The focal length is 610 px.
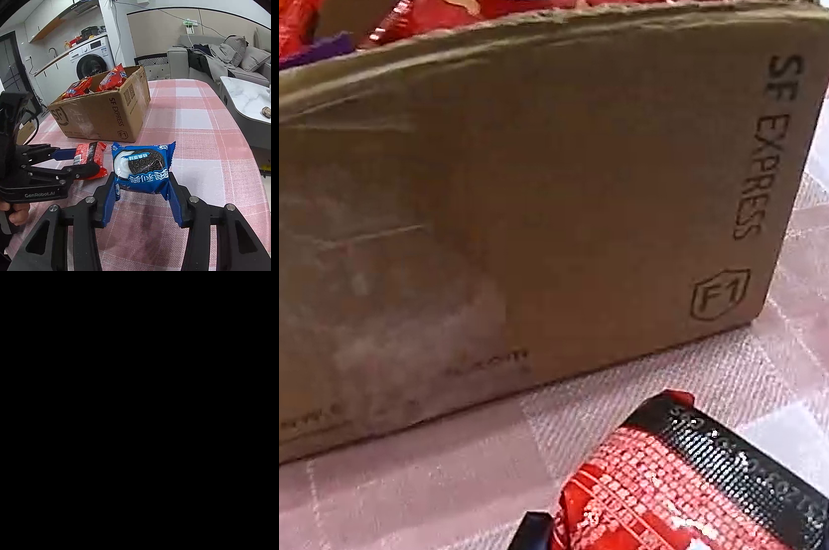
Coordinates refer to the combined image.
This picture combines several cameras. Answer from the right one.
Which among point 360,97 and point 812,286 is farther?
point 812,286

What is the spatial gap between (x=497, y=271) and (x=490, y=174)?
26 millimetres

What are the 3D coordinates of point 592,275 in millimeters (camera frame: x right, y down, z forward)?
(9, 0, 149)

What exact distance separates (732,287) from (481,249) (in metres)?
0.075

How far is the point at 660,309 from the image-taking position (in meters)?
0.166

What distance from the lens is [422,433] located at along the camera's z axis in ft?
0.578

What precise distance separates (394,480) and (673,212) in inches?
4.23

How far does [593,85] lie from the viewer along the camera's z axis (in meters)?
0.115

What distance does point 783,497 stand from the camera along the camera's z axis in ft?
0.354

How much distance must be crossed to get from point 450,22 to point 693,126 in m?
0.068

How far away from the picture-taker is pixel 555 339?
16.3 centimetres

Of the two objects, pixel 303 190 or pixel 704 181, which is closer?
pixel 303 190

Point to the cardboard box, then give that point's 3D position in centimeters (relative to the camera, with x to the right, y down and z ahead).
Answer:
(385,244), at (-3.5, -0.7, 12.5)

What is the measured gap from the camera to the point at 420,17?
15.2 cm

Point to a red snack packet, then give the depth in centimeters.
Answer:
(692,543), 10.1 centimeters

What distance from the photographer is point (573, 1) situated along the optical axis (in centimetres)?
13.4

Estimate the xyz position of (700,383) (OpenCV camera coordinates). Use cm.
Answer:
(4.7, 3.5, 19.0)

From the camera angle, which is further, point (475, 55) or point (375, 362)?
point (375, 362)

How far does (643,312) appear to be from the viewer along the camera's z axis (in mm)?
166
